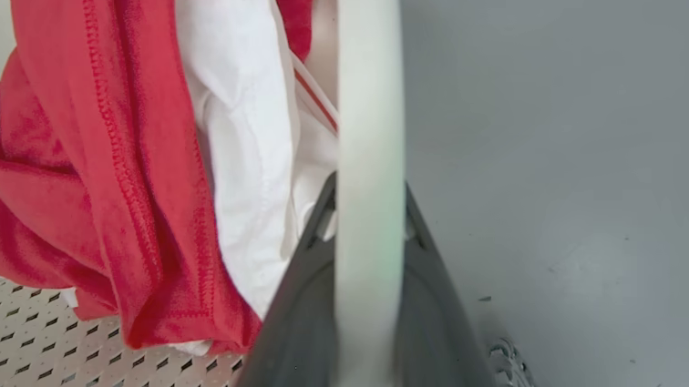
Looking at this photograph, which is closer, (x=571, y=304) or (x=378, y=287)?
(x=378, y=287)

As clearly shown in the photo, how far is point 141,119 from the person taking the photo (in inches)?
7.06

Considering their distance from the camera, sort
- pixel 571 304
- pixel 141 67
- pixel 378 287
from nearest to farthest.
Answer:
1. pixel 378 287
2. pixel 141 67
3. pixel 571 304

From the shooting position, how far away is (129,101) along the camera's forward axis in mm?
176

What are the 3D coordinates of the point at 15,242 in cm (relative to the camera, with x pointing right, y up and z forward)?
(-15.7, -2.3, 21.8)

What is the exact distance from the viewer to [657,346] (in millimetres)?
233

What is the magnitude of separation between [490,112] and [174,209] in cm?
16.5

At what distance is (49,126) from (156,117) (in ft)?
0.185

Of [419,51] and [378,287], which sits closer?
[378,287]

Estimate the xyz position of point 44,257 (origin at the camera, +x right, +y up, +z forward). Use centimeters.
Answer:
(-14.1, -3.0, 21.5)

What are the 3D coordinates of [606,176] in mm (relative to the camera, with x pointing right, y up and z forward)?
(135, 9, 227)

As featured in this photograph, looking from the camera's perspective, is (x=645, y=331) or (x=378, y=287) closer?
(x=378, y=287)

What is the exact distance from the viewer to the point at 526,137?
0.236m

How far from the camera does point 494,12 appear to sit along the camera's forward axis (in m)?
0.230

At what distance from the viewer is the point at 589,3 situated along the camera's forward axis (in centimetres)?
21.7

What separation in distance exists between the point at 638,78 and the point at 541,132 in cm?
5.3

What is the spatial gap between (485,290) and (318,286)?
0.201 meters

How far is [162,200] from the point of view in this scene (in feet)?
0.606

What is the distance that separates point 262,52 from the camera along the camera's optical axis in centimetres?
17.6

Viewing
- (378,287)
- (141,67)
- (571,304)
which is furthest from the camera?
(571,304)

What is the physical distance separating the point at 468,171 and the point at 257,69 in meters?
0.130

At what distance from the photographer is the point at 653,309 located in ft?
0.756

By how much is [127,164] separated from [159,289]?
0.186 ft
